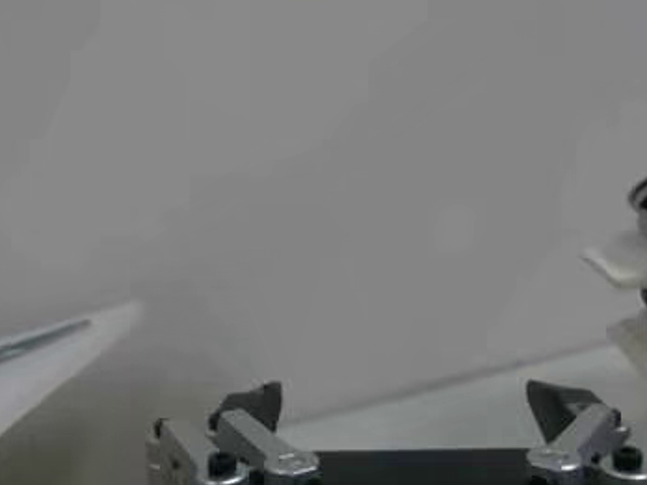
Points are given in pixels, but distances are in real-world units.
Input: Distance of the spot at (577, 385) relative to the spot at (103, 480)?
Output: 23.4 inches
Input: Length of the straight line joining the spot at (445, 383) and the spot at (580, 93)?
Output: 14.4 inches
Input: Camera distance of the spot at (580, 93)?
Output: 25.6 inches
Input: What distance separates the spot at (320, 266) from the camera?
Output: 28.3 inches
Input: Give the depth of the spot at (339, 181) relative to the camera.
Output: 27.5 inches
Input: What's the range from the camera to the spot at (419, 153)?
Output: 26.9 inches
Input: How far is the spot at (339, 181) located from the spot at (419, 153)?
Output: 3.7 inches
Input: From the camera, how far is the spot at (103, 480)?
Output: 31.4 inches
